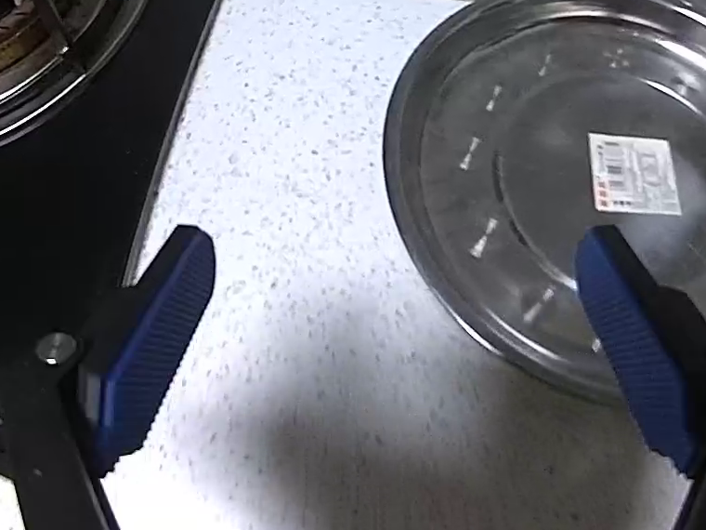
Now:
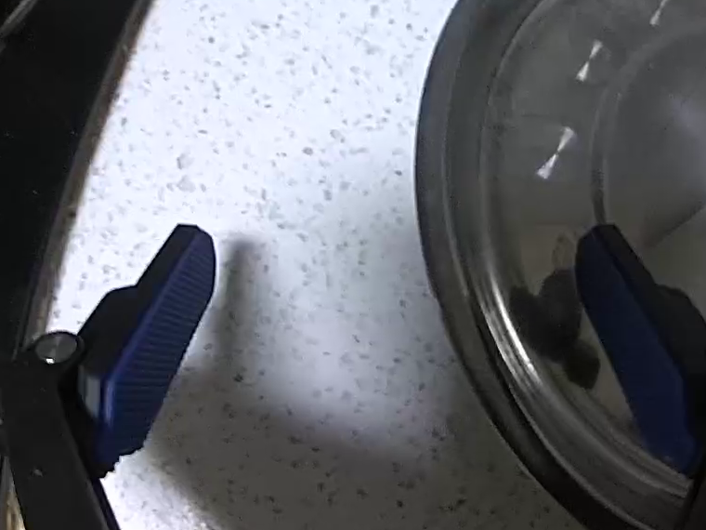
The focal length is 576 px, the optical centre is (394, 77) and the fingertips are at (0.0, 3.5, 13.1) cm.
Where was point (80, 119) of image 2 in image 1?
[160, 133]
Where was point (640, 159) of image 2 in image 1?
[525, 157]
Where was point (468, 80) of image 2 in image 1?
[413, 108]
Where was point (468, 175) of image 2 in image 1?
[412, 166]
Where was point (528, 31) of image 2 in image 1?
[452, 79]
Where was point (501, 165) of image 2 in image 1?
[434, 160]
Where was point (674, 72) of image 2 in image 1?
[553, 104]
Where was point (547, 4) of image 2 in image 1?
[466, 62]
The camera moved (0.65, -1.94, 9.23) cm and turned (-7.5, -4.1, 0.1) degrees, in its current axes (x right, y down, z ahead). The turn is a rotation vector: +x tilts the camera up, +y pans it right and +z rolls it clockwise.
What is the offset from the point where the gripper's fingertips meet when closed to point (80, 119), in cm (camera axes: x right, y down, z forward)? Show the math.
Match in image 1: (160, 133)
Lens distortion: too large to triangulate
Depth ≈ 14.9 cm
Right of the camera ≈ -9.1 cm
Down from the camera ≈ 1.2 cm
From the fingertips = (right, down, depth) - fingertips = (-9.1, 1.2, 14.9) - (0.0, 3.5, 13.1) = (-9.1, -2.3, 1.8) cm
Between the fingers? no
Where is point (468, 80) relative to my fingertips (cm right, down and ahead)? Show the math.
Match in image 1: (413, 108)
Lens distortion: small
With the camera's turn undone = (413, 108) rotated by (7.5, 4.1, -0.1) degrees = (455, 32)
Parallax in y = 32 - 80 = -48 px
Pixels from centre = 32 - 77 = -45 px
Depth = (focal length · move down - pixels from centre · move ahead) / parallax = (576 · (-1.94) - (-45) · 9.23) / (-48) = (-1117.44 - (-415.35)) / (-48) = -702.09 / (-48) = 14.6 cm
Right of the camera = (x - centre x) · depth / focal length = (468 - 394) · 14.6 / 576 = 1.9 cm
Down from the camera = (y - centre y) · depth / focal length = (80 - 77) · 14.6 / 576 = 0.1 cm
From the fingertips = (right, down, depth) - fingertips = (1.9, 0.1, 14.6) - (0.0, 3.5, 13.1) = (1.9, -3.4, 1.5) cm
Between the fingers? no
